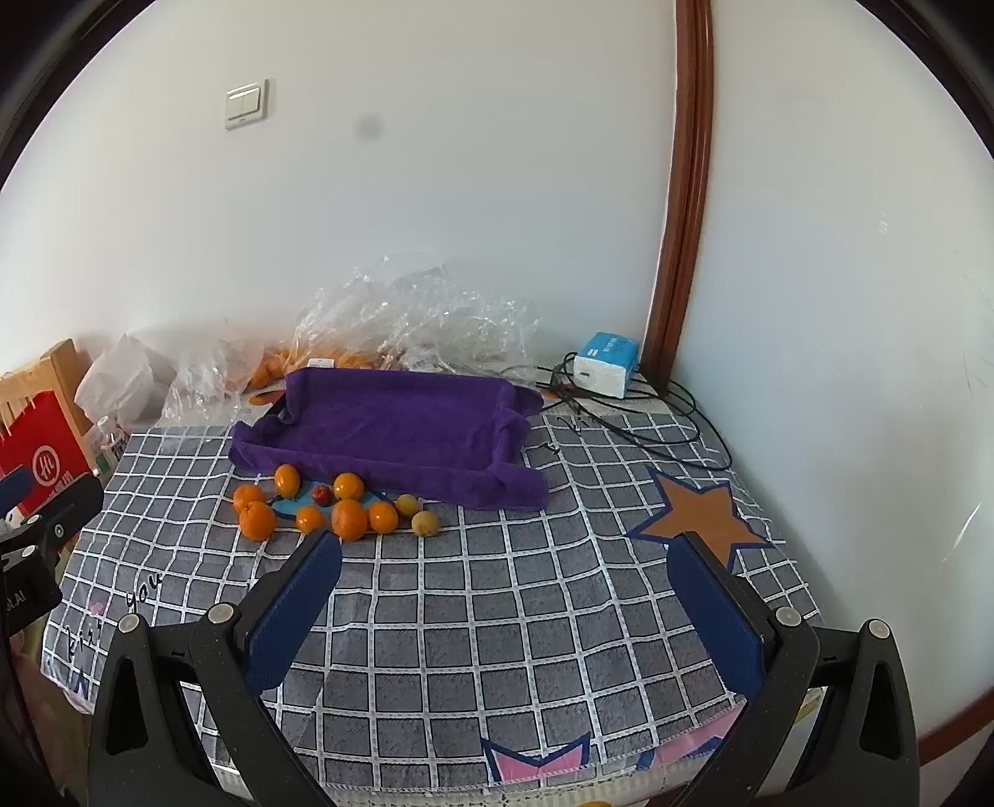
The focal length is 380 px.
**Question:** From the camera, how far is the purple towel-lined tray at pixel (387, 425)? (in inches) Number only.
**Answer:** 19.9

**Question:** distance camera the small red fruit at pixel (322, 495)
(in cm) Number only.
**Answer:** 37.9

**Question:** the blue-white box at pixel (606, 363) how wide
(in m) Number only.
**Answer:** 0.099

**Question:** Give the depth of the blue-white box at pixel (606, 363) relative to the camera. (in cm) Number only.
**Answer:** 58.9

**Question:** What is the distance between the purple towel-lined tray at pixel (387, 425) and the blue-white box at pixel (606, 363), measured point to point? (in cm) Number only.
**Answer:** 34.4

